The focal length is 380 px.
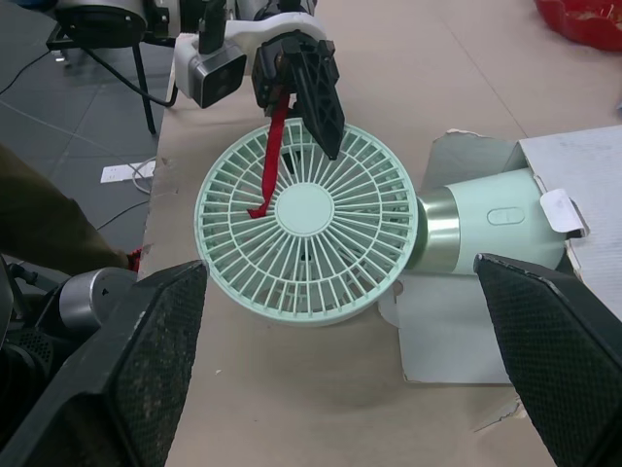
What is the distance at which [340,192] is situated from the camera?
9.76 inches

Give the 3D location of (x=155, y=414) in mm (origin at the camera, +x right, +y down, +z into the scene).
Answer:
(-28, 32, 66)

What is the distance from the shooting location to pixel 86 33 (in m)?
0.283

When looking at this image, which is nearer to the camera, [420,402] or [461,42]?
[420,402]

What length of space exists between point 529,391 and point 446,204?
189 mm

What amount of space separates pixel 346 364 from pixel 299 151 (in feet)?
0.488

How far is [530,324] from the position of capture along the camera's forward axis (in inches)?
3.01

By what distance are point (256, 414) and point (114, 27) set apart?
29.4cm

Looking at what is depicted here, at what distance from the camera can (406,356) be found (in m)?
0.255

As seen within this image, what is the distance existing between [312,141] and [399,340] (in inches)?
5.91

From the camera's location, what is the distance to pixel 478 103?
421mm

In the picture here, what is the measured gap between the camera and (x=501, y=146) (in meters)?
0.276

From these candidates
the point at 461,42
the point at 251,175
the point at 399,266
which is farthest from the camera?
the point at 461,42

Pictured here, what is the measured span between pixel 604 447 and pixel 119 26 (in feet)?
1.148

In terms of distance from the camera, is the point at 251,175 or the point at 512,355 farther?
the point at 251,175

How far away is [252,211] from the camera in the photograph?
246 millimetres

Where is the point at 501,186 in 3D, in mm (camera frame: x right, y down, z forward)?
(127, -32, 252)

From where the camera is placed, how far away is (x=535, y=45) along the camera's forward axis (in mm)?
491

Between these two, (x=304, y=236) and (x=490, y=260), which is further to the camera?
(x=304, y=236)

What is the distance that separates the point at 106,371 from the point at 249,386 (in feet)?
0.679

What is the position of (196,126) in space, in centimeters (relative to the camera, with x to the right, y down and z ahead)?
(-12.4, -11.5, 41.0)

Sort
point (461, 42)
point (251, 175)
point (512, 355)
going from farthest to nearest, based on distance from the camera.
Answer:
point (461, 42) → point (251, 175) → point (512, 355)

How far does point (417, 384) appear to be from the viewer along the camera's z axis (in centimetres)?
24.4
